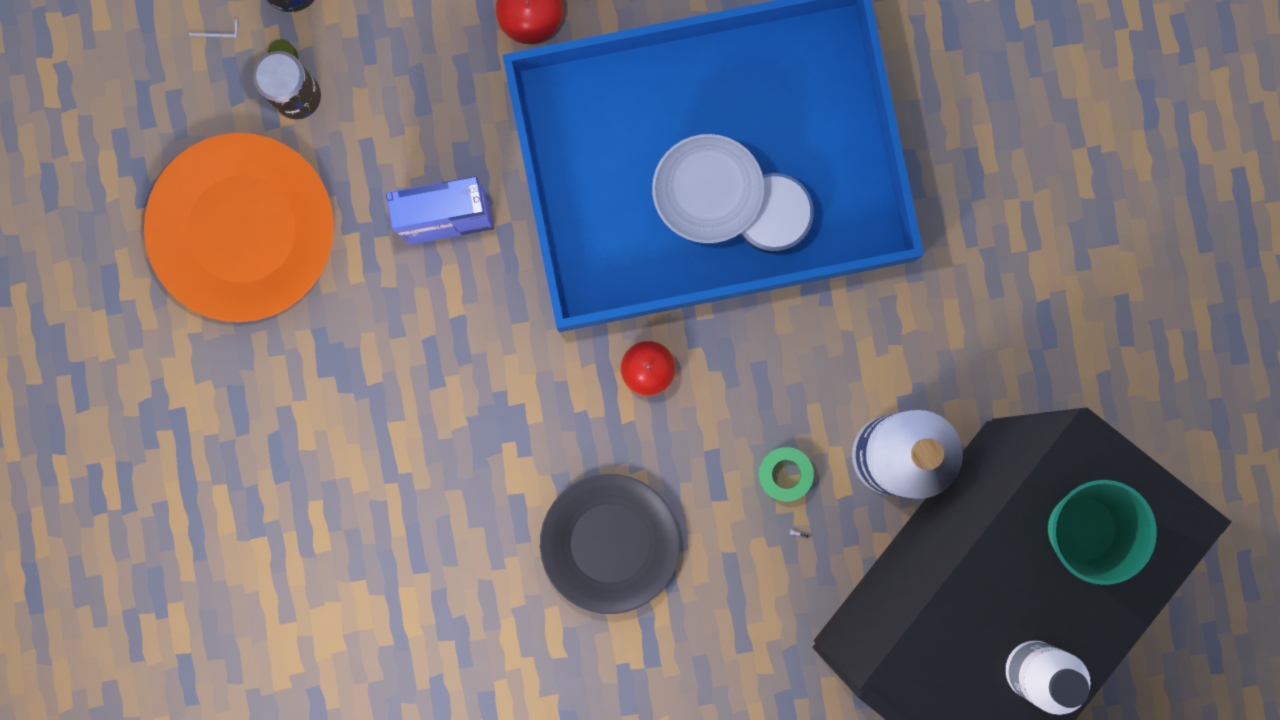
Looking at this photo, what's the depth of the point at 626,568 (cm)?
244

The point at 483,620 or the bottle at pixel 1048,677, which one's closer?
bottle at pixel 1048,677

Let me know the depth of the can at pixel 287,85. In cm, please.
233

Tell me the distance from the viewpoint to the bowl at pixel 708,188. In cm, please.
242

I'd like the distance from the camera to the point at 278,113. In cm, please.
247

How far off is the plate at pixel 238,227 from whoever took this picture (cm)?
246

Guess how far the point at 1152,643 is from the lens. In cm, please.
244

